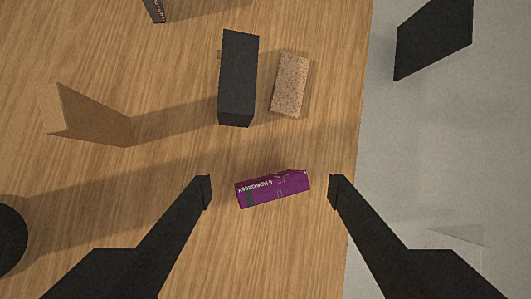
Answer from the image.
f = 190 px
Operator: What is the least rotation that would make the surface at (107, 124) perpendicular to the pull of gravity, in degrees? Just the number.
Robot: 90
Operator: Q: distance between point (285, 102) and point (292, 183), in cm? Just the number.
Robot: 12.0
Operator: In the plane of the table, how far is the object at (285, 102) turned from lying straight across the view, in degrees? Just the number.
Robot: 78
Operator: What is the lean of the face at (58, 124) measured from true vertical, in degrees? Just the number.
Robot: 90
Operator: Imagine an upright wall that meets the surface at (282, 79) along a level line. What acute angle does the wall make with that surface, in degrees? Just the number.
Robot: 90
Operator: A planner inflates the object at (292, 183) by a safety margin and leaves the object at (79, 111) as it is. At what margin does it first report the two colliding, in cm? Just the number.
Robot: 13.3
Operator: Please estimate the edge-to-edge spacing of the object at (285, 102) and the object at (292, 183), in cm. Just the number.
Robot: 7.5
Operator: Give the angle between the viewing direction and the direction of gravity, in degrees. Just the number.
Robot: 13
